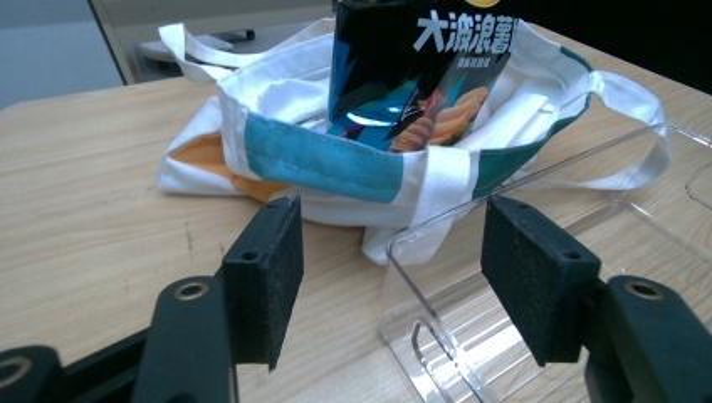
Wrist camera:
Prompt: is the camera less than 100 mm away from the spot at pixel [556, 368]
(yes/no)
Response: no

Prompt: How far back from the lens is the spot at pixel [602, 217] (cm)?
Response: The spot at pixel [602, 217] is at a depth of 30.4 cm.

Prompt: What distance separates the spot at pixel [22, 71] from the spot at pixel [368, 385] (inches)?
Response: Measured in 3D, the distance from the spot at pixel [22, 71] to the spot at pixel [368, 385] is 58.4 in.

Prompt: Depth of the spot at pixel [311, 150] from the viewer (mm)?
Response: The camera is separated from the spot at pixel [311, 150] by 201 mm.

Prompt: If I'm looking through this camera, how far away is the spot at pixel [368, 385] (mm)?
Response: Looking through the camera, the spot at pixel [368, 385] is about 203 mm away.

